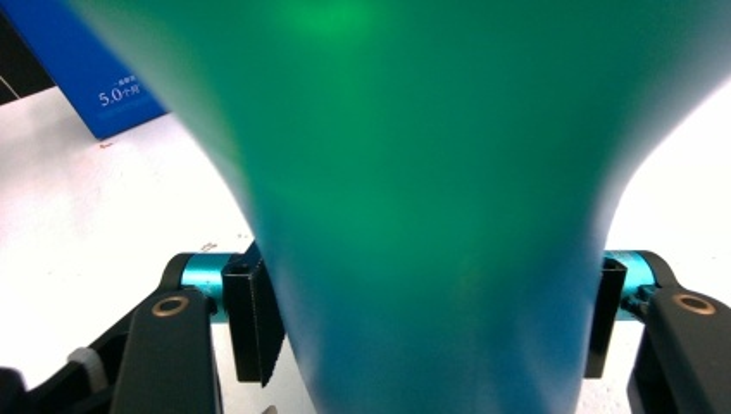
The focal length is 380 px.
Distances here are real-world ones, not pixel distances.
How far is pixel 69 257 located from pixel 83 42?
176mm

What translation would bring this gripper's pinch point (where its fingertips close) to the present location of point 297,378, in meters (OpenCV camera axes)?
(-0.035, 0.060, 0.033)

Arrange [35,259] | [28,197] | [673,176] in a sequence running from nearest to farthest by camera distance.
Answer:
[673,176], [35,259], [28,197]

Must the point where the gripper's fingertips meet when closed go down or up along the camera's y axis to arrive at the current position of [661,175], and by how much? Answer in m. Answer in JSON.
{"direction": "up", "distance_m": 0.023}

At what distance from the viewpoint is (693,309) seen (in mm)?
64

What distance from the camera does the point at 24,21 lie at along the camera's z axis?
0.262 m

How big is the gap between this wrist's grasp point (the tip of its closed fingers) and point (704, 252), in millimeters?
147

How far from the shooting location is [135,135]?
324 millimetres

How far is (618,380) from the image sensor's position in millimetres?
128

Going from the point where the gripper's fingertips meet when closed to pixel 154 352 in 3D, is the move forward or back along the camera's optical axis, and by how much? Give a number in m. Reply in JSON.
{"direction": "back", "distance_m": 0.057}

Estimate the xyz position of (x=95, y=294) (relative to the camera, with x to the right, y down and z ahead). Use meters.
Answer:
(-0.139, 0.045, 0.193)

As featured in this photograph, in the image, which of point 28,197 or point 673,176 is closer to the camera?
point 673,176

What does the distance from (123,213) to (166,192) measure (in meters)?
0.029

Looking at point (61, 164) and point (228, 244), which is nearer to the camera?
point (228, 244)

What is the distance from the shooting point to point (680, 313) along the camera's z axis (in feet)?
0.208

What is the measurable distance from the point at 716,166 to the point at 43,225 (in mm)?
403

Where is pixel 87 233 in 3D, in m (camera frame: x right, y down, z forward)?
(-0.172, 0.017, 0.230)

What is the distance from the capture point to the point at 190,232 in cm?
21.9

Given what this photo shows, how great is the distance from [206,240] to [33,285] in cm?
9.5

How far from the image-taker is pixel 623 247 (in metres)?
0.169

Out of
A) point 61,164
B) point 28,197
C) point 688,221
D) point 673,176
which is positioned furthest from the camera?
point 61,164

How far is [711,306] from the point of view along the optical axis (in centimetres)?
6.5

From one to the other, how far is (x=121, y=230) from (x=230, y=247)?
0.080m

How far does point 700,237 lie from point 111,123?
0.410m

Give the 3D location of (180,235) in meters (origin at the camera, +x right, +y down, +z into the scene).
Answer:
(-0.108, 0.017, 0.218)

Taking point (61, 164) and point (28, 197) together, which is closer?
point (28, 197)

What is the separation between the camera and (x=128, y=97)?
321mm
